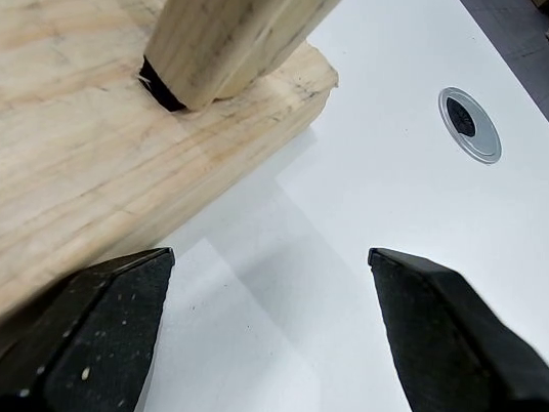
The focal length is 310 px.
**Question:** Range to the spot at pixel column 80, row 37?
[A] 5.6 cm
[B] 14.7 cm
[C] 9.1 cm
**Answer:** C

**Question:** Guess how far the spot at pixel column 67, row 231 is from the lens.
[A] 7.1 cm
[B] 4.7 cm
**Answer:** A

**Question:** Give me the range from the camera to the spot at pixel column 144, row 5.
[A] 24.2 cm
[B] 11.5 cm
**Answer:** B

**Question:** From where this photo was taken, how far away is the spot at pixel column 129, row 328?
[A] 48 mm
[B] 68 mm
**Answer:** B

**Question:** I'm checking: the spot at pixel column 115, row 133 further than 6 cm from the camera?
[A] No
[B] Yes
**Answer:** B

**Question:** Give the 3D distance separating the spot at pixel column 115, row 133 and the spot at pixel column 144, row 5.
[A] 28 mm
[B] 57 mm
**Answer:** B

